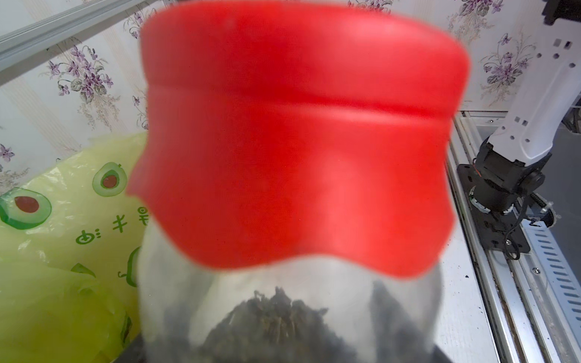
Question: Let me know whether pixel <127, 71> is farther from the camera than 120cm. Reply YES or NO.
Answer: NO

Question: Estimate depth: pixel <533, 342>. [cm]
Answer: 39.0

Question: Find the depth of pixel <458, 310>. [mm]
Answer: 422

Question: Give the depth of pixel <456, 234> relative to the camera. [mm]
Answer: 501

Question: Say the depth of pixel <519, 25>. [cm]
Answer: 56.8

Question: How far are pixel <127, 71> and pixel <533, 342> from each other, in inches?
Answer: 35.2

